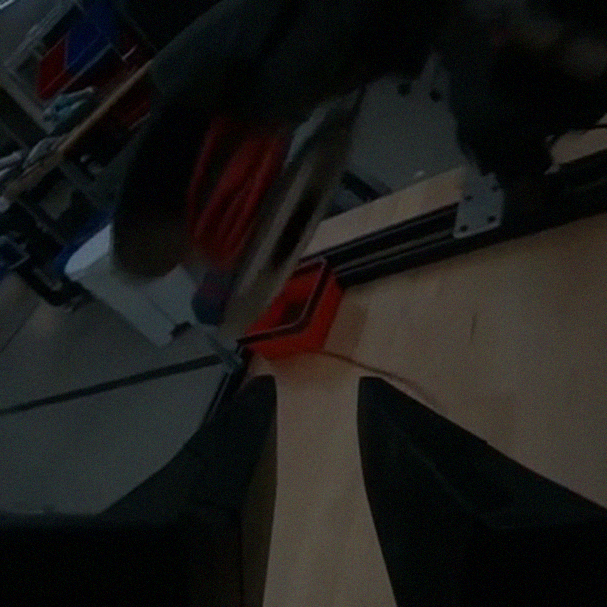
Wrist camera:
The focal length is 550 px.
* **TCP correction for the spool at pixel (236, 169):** Left: 1.9 cm / up: 4.2 cm.
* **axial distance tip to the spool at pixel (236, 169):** 3.9 cm.
